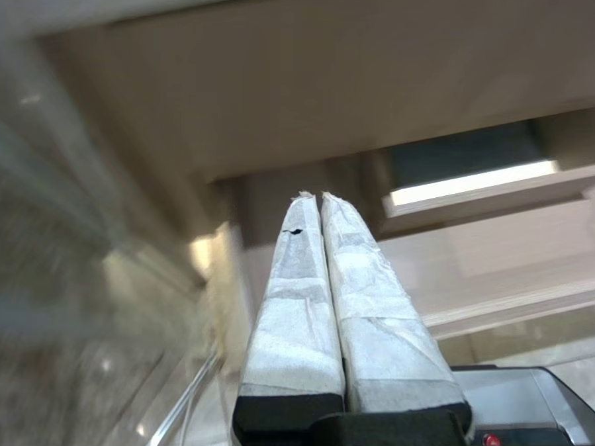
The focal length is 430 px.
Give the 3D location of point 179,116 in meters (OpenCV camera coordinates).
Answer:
(-0.131, -0.117, 0.468)

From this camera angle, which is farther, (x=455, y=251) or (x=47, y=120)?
(x=455, y=251)

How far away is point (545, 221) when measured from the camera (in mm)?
838

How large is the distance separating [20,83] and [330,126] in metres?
0.364

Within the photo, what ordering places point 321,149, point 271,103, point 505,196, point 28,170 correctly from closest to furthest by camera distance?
point 28,170 < point 271,103 < point 321,149 < point 505,196

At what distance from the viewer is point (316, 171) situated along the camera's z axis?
85.0 cm

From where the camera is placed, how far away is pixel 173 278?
0.739 meters

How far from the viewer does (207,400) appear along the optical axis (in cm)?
94.4

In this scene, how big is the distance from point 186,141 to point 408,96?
0.281 m

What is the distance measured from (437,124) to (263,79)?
12.15 inches

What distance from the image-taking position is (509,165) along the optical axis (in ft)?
2.989

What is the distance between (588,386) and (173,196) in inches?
39.60

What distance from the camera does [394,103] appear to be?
54.5cm

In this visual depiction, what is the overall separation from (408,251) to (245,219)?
0.314 meters

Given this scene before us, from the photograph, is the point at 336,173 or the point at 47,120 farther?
the point at 336,173

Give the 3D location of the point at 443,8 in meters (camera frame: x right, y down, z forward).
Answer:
(0.133, -0.197, 0.399)

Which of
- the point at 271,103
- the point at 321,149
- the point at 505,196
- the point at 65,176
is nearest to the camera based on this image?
the point at 65,176

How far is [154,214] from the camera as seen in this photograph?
1.907ft

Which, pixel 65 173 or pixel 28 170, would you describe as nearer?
pixel 28 170

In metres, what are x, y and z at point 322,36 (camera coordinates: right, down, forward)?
(0.023, -0.173, 0.399)

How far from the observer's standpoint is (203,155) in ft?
1.841

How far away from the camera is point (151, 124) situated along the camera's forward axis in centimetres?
46.9

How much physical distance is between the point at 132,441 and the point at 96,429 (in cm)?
8.4
